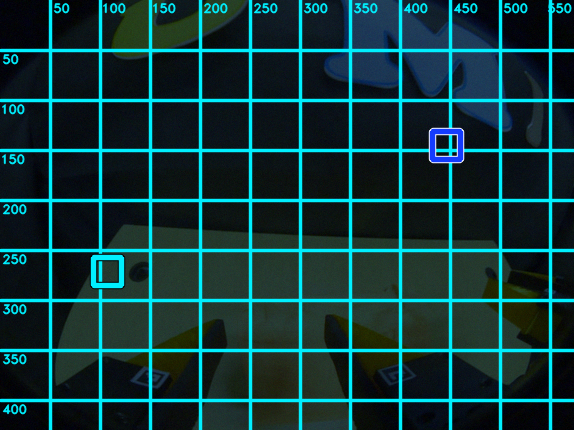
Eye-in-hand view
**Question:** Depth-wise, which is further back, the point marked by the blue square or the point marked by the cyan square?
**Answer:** the point marked by the cyan square

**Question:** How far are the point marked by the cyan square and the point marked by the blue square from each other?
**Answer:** 32.1 inches

